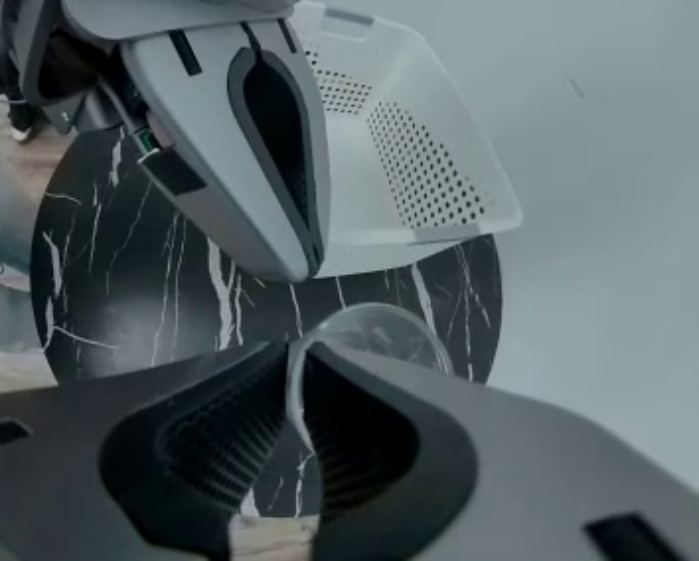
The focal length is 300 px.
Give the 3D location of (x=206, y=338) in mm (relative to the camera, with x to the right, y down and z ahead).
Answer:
(-173, 78, 351)

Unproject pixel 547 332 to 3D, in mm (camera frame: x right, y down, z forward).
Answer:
(355, 107, 514)

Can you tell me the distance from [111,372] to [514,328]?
0.657 meters

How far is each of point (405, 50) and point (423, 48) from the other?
0.110 feet

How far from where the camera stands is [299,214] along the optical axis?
0.392 ft

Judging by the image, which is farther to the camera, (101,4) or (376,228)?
(376,228)

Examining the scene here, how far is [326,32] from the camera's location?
0.340m

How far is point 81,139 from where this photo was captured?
0.316m

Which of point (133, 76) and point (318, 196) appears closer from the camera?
point (133, 76)

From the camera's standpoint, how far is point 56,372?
26.2cm

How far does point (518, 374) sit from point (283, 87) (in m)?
0.641

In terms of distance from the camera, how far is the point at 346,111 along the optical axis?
51.2 centimetres

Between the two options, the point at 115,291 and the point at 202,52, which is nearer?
the point at 202,52

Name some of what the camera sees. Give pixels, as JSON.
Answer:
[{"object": "clear round cup", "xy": [378, 336]}]

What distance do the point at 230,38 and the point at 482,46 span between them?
2.362 feet

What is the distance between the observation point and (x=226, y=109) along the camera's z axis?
88 millimetres

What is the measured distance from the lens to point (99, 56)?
70 mm

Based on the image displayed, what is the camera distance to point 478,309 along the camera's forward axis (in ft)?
1.783
